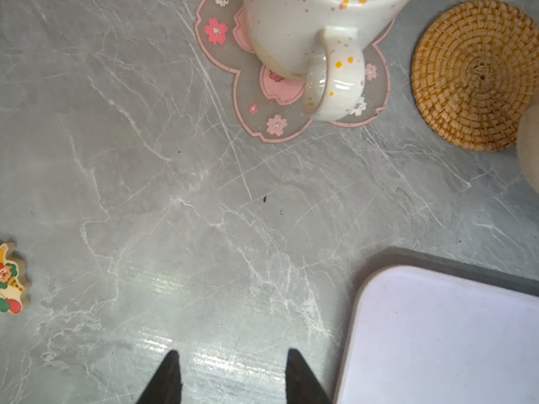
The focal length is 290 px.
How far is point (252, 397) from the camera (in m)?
0.216
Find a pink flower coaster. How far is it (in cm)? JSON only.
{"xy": [273, 119], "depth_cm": 21.5}
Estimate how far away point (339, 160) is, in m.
0.219
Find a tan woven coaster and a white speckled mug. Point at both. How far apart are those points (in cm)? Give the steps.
Tan woven coaster: at (481, 62), depth ≈ 21.8 cm
White speckled mug: at (322, 0), depth ≈ 12.2 cm
Offset in the image plane ≈ 15.2 cm
Depth offset = 21.8 − 12.2 = 9.6 cm
Total distance = √(offset in the image plane² + depth offset²) = √(15.2² + 9.6²) = 18.0 cm
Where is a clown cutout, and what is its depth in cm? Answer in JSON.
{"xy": [5, 281], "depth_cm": 20.4}
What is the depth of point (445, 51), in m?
0.217
